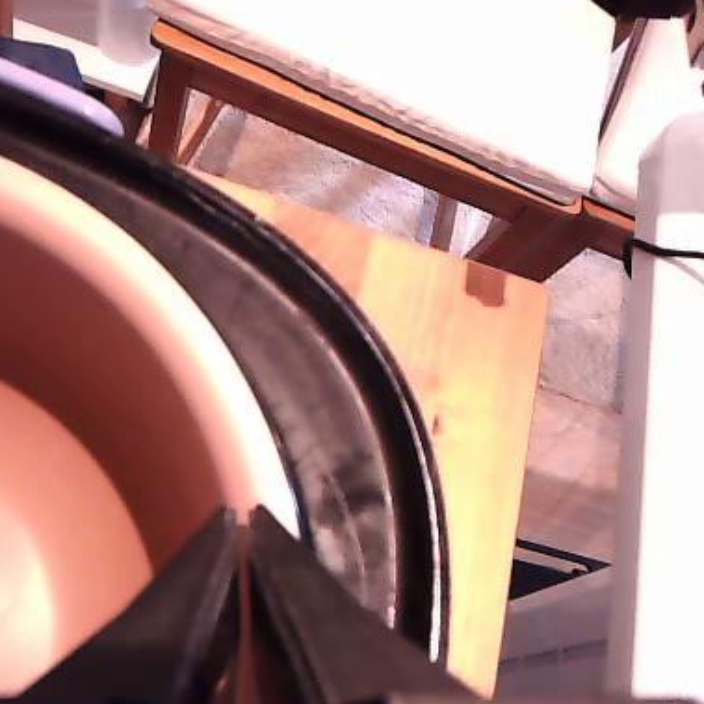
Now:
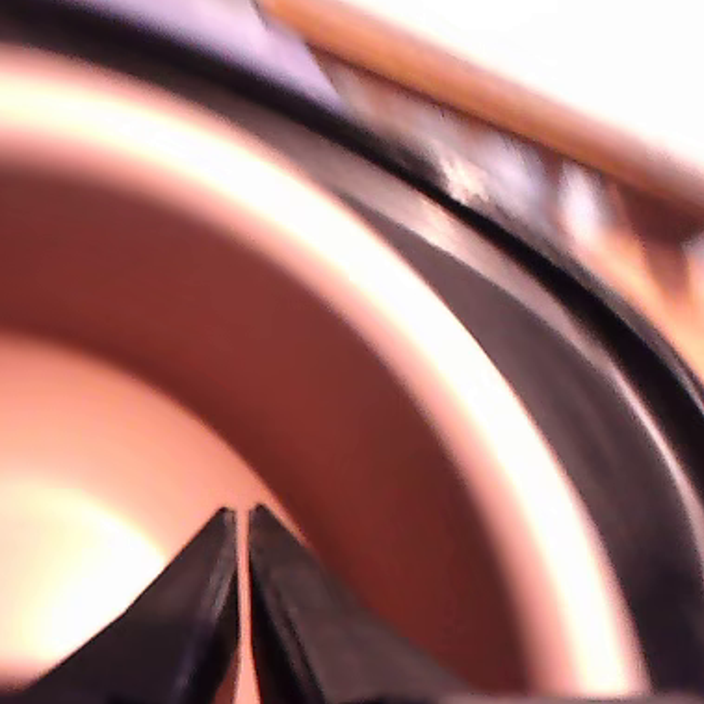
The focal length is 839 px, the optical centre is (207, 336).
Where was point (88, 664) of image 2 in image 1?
on the gripper
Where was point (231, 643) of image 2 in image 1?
on the gripper
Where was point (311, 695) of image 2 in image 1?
on the gripper
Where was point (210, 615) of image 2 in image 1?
on the gripper
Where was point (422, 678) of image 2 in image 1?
on the gripper
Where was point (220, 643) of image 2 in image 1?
on the gripper
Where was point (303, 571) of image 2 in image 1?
on the gripper
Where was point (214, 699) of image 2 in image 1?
on the gripper
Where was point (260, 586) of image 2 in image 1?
on the gripper
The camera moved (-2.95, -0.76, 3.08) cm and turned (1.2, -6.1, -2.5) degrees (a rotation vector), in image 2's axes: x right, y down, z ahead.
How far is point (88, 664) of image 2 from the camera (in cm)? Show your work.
Same point in image 1: it moves with the camera, so can't triangulate
Estimated depth: about 8.5 cm
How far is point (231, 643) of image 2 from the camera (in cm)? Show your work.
Same point in image 1: it moves with the camera, so can't triangulate
Estimated depth: about 11.3 cm
